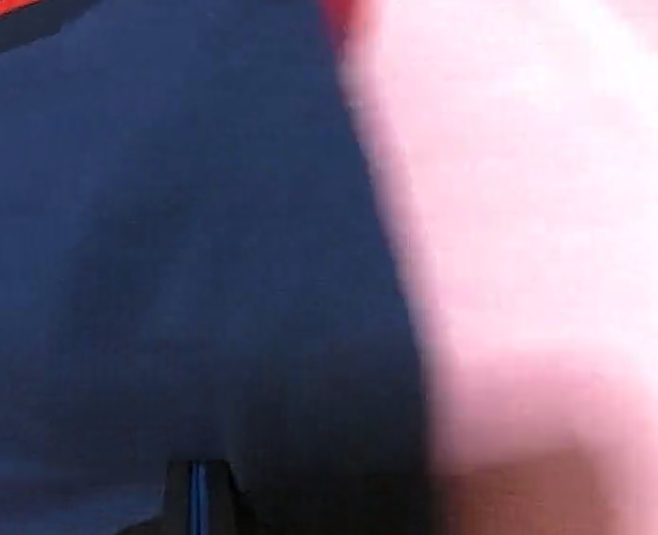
camera depth of the spot at (506, 419)	11.7 cm.
the spot at (455, 136) camera distance	13.2 cm.
distance from camera to the spot at (425, 78)	13.6 cm.
distance camera to the spot at (588, 419)	11.4 cm.
